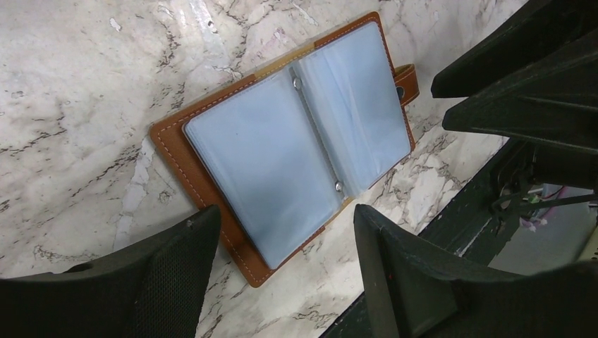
Relative to the camera, pixel 153,251 sits at a depth of 0.086 m.
Relative to the camera, pixel 158,151 sits at a depth of 0.138 m.
Relative to the camera, pixel 424,212 sits at a depth of 0.272 m.
Relative to the camera, pixel 352,67 sits at a depth of 0.181 m.
Relative to the camera, pixel 261,73 sits at a depth of 0.157 m.
Relative to the camera, pixel 485,99 sits at a depth of 0.156 m.
The distance between the lens and pixel 419,134 is 0.250 m.
In the real scene, pixel 419,134 and pixel 485,99 are separated by 0.095 m, point to point.
